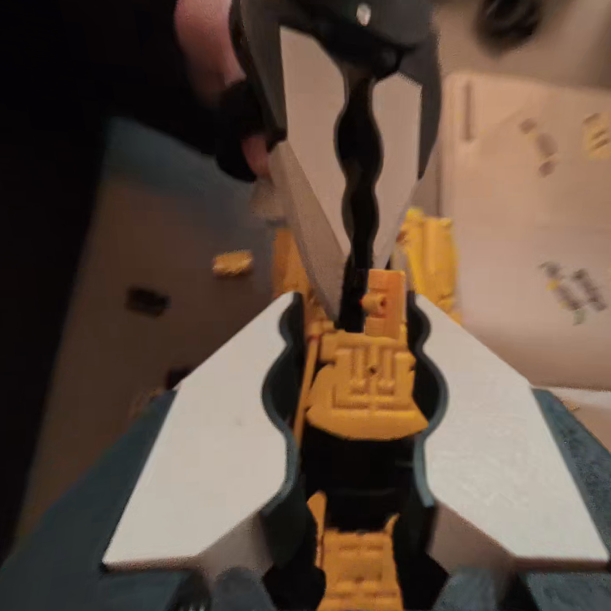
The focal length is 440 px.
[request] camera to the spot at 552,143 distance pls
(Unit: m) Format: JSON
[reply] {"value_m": 0.357}
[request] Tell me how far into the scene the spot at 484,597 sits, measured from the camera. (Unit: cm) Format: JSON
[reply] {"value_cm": 5.1}
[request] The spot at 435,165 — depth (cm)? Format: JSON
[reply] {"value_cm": 35.4}
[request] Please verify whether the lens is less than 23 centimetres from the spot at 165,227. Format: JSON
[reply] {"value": false}
